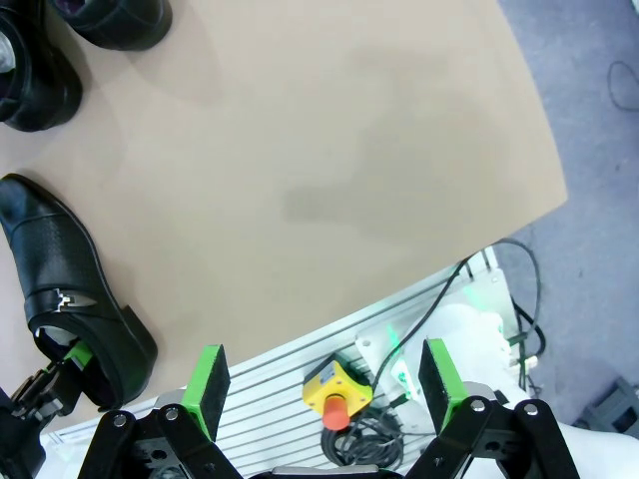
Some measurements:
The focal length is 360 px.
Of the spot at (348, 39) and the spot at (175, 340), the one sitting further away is the spot at (175, 340).
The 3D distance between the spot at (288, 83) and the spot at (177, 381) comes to 34.6 cm.
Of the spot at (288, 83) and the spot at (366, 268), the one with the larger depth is the spot at (366, 268).
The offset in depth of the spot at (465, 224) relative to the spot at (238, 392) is -23.4 cm.
